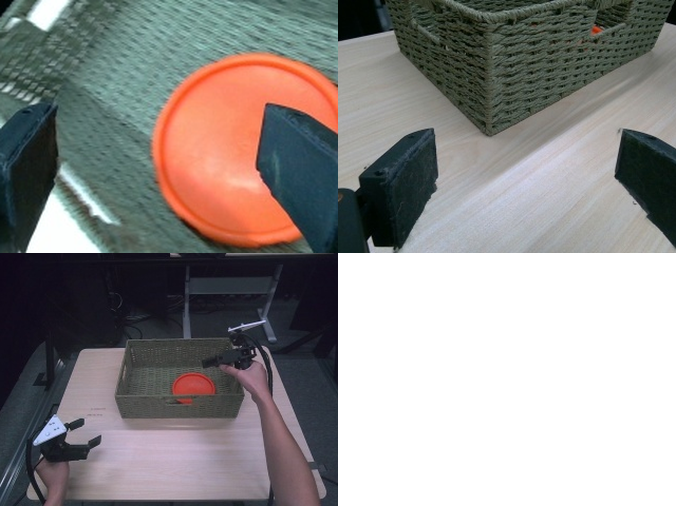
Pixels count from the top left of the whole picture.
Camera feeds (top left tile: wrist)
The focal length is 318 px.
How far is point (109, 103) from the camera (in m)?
0.351
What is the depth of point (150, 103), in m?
0.323
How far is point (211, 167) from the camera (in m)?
0.248
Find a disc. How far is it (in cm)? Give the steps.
Location: (246, 143)
Edges: (195, 228), (302, 64)
Size in pixels = √((302 − 195)² + (228 − 64)²) = 196 px
Physical size ≈ 14.6 cm
Distance = focal length × physical size ÷ size in pixels = 318 × 14.6 ÷ 196 = 23.7 cm
